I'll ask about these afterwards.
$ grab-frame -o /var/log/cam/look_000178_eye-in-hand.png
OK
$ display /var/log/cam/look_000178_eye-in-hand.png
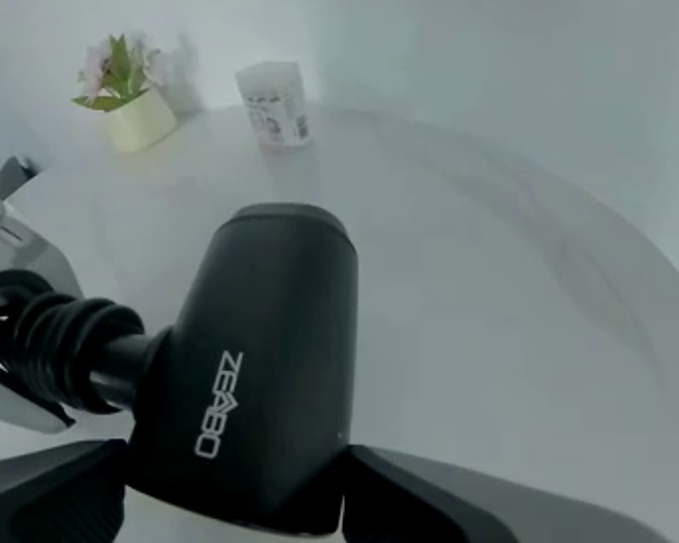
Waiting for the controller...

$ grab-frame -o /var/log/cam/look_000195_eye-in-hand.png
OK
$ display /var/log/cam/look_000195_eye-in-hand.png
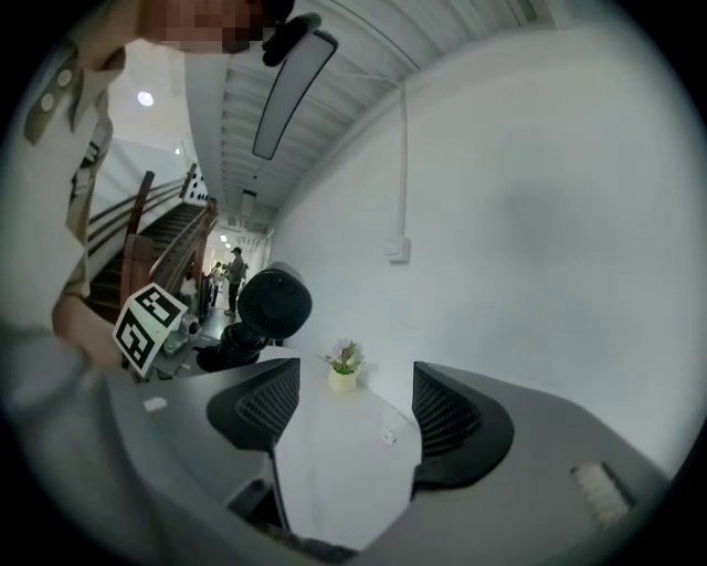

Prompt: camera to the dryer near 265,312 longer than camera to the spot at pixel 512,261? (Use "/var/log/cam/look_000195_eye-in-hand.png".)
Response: No

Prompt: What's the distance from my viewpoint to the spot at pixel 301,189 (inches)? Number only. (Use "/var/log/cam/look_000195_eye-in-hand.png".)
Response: 74.9

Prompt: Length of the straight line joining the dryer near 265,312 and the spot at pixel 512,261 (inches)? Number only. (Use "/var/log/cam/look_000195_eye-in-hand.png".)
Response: 19.6

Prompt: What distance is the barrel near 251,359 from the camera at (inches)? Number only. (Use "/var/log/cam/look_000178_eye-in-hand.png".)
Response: 3.6

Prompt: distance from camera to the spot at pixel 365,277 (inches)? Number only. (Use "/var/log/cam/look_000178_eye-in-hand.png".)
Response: 8.8

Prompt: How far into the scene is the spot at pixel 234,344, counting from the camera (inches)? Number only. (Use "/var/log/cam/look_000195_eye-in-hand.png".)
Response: 6.2

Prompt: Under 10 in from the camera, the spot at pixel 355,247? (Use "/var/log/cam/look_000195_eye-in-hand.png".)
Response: No

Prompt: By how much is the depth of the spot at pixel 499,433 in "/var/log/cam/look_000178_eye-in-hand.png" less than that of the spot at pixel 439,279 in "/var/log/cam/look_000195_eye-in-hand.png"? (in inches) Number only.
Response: 12.4

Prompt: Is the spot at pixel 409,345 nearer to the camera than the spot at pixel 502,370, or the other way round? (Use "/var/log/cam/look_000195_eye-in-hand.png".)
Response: spot at pixel 502,370

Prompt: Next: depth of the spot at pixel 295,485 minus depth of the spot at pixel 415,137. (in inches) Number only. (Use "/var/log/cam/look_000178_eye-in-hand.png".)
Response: -10.6

